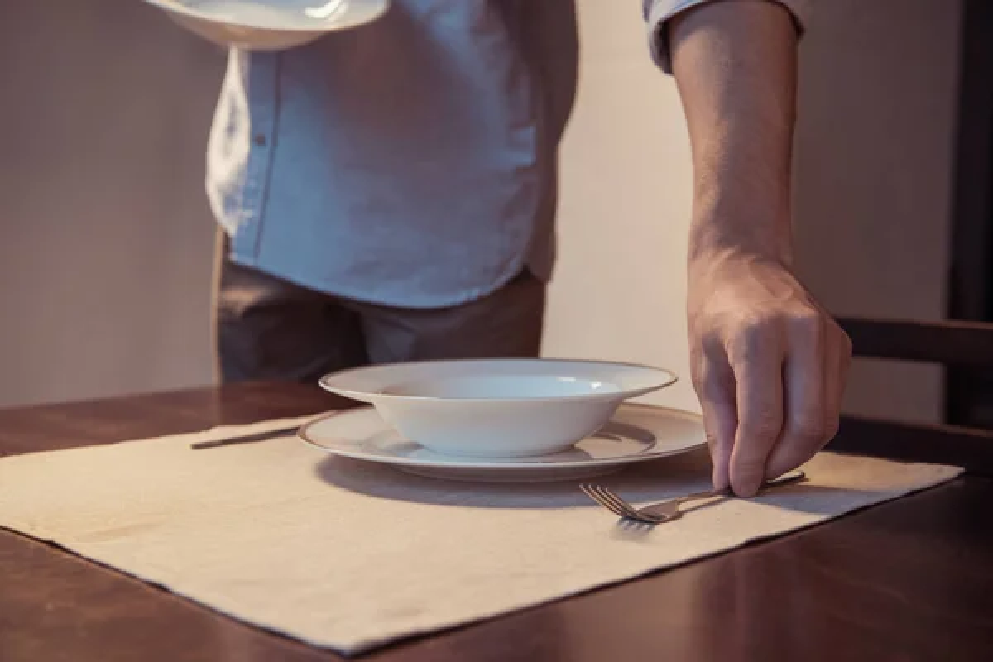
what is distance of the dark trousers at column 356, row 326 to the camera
77.8 inches, roughly.

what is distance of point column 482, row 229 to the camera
73.4 inches, roughly.

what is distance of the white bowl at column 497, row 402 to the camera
46.7 inches, roughly.

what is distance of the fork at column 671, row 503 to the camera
44.9 inches, roughly.

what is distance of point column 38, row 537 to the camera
43.1 inches, roughly.

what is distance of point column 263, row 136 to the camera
74.1 inches, roughly.

